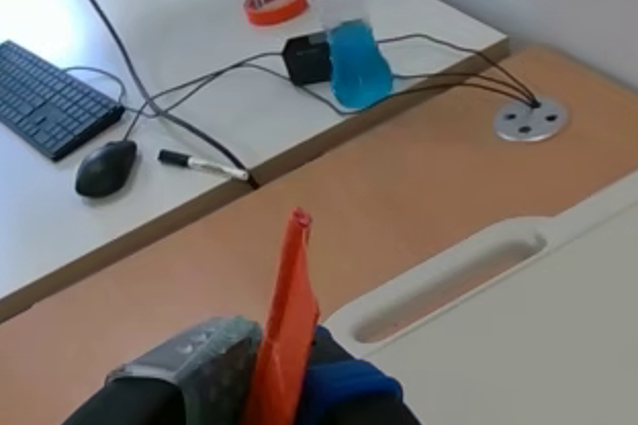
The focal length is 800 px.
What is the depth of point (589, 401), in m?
0.319
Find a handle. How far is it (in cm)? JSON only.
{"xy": [377, 317], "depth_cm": 38.5}
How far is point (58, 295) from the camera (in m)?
0.831
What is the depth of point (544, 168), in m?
0.770
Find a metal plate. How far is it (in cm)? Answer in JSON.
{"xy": [522, 123], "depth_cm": 82.9}
